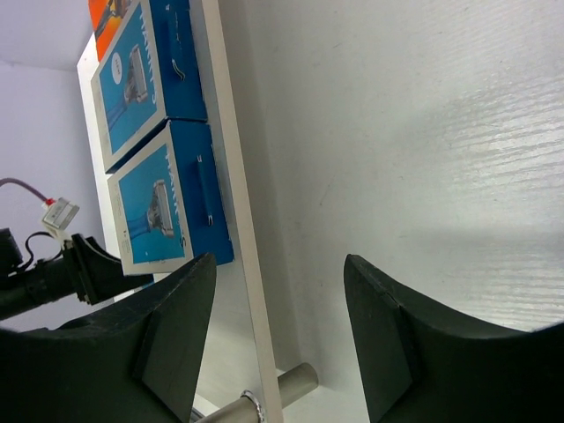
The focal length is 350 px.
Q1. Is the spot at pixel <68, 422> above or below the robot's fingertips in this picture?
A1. In the picture, the spot at pixel <68, 422> is below the robot's fingertips.

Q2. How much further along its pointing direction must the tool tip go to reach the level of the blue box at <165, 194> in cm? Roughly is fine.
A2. About 10 cm along the axis.

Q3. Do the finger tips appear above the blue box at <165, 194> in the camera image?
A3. No.

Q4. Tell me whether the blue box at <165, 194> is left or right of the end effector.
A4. Confirmed: left.

